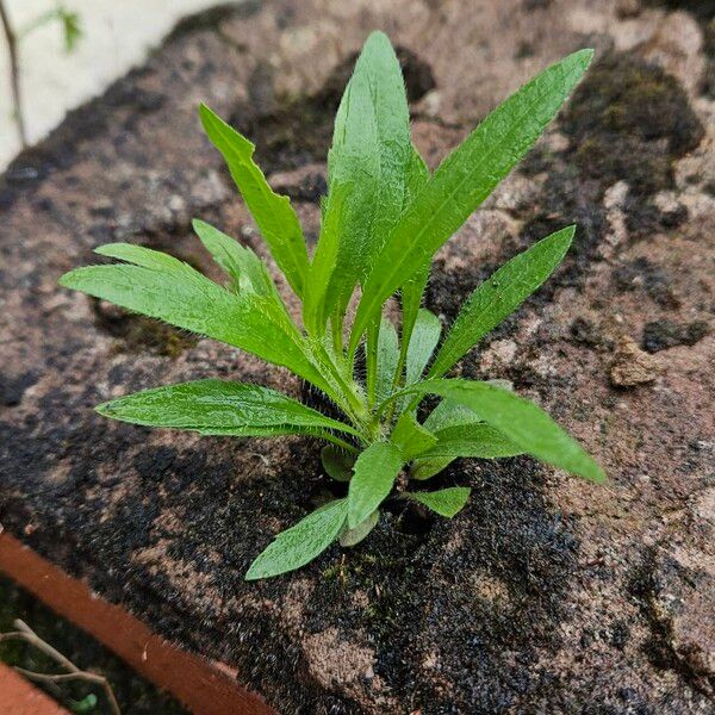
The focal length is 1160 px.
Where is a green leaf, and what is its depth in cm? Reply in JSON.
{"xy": [467, 181], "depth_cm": 21.2}
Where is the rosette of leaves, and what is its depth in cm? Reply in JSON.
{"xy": [356, 271], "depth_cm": 23.1}
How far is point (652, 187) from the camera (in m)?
0.286
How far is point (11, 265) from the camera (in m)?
0.304
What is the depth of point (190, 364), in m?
0.277
